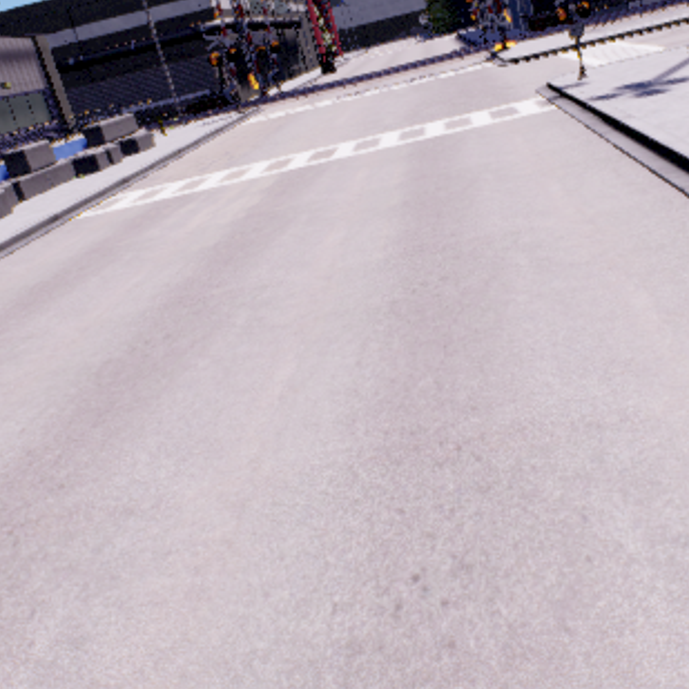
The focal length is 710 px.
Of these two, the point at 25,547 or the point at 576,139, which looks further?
the point at 576,139

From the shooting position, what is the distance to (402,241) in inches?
431

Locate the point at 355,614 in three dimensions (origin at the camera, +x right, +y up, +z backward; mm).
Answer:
(92, -1521, -4516)

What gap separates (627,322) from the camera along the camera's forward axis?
669 centimetres

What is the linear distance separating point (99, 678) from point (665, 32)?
34176 millimetres

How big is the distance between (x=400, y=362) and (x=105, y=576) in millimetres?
3155

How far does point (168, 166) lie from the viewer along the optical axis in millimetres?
28527

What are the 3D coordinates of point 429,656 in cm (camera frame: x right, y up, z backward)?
(47, -160, -410)

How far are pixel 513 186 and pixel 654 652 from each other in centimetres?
968

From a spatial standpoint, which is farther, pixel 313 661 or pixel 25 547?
pixel 25 547

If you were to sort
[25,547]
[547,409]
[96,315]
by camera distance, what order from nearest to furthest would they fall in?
[547,409], [25,547], [96,315]

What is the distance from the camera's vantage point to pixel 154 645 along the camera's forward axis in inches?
189

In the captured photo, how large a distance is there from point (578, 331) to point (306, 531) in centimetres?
324

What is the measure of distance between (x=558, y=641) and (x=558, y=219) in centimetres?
715

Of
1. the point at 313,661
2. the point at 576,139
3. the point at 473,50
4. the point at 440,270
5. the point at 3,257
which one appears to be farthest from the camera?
the point at 473,50

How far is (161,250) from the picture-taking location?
1467 centimetres

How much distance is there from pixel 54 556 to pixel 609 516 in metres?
4.10

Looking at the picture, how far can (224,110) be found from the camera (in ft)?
159

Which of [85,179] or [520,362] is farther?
[85,179]

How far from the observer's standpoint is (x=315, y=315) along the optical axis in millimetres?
9071

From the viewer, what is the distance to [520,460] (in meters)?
5.32

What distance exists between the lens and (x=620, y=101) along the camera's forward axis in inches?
615

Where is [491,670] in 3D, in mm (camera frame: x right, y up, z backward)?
(768, -1602, -3905)
